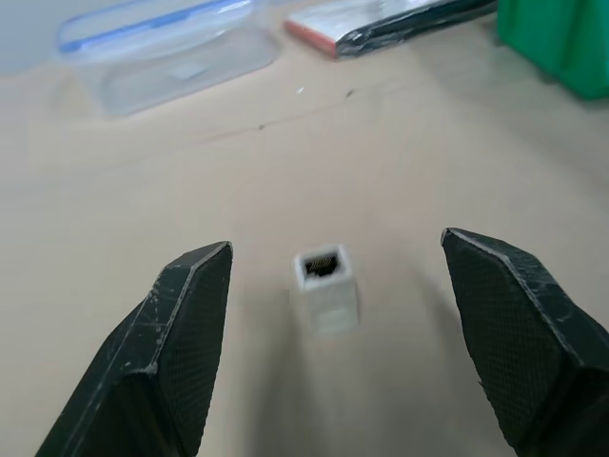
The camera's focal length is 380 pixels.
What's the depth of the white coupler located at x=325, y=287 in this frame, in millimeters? 121 millimeters
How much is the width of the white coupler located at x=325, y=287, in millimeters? 18 millimeters
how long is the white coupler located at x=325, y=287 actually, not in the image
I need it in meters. 0.030 meters
